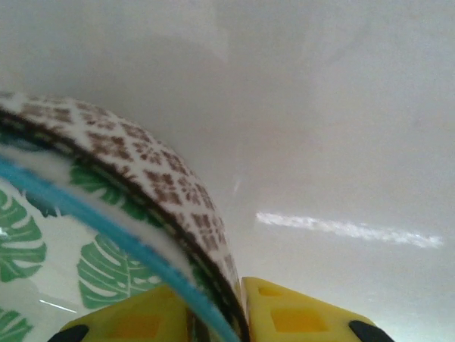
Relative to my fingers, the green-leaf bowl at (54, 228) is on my left.
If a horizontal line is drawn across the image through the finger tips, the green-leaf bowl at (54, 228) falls above it.
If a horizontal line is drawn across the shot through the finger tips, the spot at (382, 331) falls below it.
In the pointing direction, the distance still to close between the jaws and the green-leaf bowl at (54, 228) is 0.026 metres.
